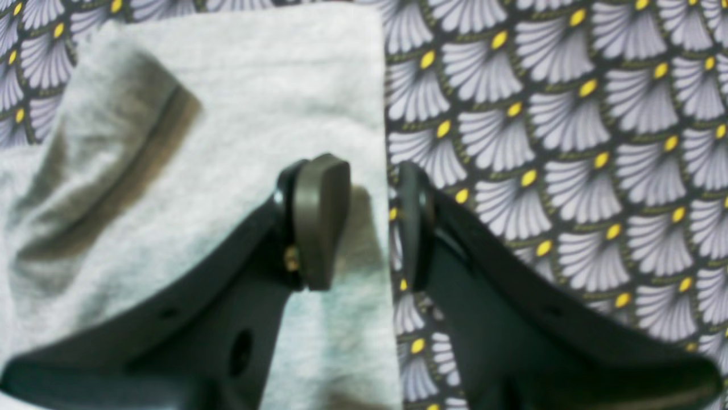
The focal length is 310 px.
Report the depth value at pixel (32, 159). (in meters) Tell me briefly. I'd say 0.114m.
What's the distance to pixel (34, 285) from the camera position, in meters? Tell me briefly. Maybe 0.117m.
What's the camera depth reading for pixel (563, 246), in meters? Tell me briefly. Pixel (563, 246) sits about 0.119m away.
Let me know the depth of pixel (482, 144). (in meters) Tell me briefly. I'd say 0.119m.
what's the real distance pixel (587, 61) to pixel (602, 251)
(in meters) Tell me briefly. They're about 0.072m apart.
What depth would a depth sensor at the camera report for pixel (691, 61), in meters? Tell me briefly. The depth is 0.115m.
